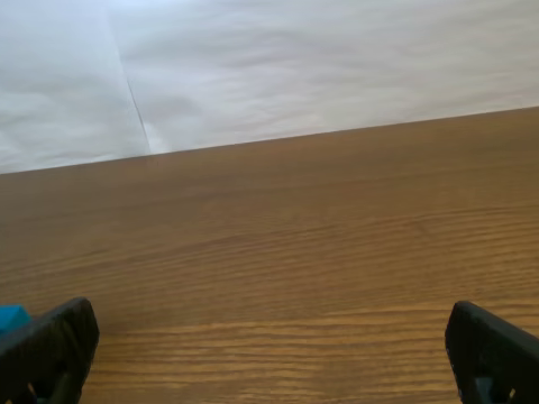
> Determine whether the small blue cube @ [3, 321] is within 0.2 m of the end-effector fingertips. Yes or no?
No
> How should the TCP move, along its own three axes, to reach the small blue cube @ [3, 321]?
Left by 0.234 m, down by 0.165 m and forward by 0.154 m
